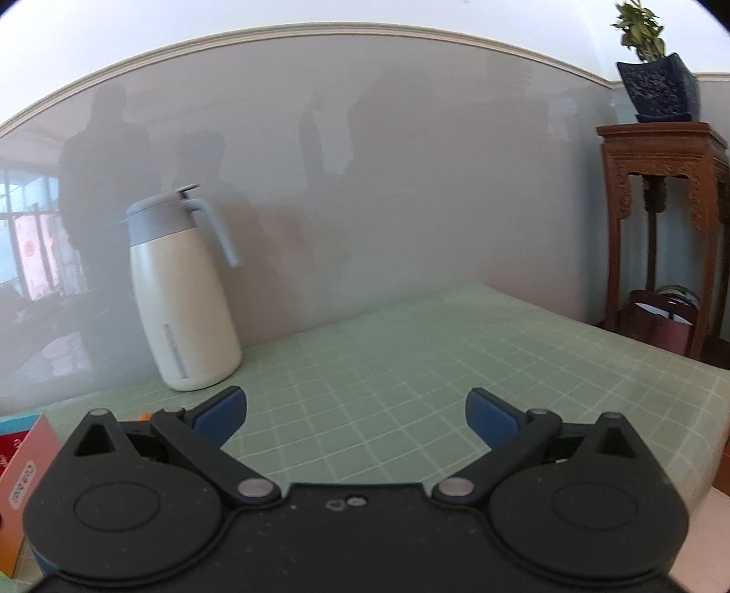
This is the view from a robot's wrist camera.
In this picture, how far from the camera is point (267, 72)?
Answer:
roughly 44.3 cm
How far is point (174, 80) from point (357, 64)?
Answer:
roughly 31.4 cm
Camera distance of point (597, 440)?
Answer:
roughly 6.5 cm
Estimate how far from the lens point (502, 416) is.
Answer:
roughly 9.8 cm
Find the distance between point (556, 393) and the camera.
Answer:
roughly 27.1 cm
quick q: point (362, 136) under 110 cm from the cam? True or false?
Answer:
true
